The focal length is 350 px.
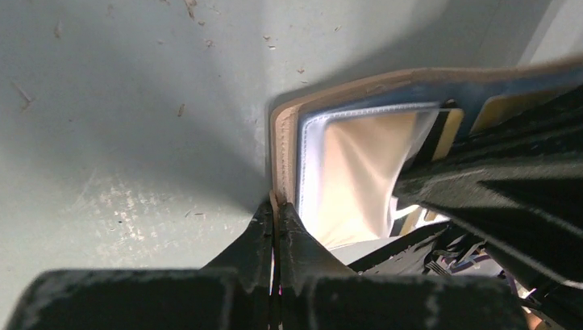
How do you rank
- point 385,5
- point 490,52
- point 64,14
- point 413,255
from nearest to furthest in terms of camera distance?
point 64,14, point 385,5, point 490,52, point 413,255

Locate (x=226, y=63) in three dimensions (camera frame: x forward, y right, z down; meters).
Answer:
(0.096, -0.018, -0.028)

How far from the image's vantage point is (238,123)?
0.112 meters

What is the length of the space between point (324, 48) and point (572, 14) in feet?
0.524

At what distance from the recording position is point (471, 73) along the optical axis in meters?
0.149

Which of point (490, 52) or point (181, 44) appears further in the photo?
point (490, 52)

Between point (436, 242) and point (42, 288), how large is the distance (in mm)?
329

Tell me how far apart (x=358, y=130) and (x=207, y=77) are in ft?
0.207

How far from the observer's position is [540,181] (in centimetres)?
12.8

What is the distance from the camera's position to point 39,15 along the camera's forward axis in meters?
0.067

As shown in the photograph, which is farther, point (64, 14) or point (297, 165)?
point (297, 165)

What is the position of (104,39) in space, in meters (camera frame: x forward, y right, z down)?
(0.076, -0.042, -0.028)

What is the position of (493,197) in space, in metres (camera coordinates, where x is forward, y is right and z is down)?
(0.141, 0.081, 0.013)

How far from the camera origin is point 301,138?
0.127 m

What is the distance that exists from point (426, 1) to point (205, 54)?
0.081m

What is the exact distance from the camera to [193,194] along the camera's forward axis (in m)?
0.122

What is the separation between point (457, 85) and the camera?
0.465 ft

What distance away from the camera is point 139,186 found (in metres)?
0.107

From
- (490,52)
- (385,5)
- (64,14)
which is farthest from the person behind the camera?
(490,52)

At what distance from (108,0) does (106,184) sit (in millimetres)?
52

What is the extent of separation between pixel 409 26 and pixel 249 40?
2.48 inches

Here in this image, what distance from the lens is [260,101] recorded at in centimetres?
11.1

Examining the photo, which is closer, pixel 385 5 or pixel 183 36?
pixel 183 36
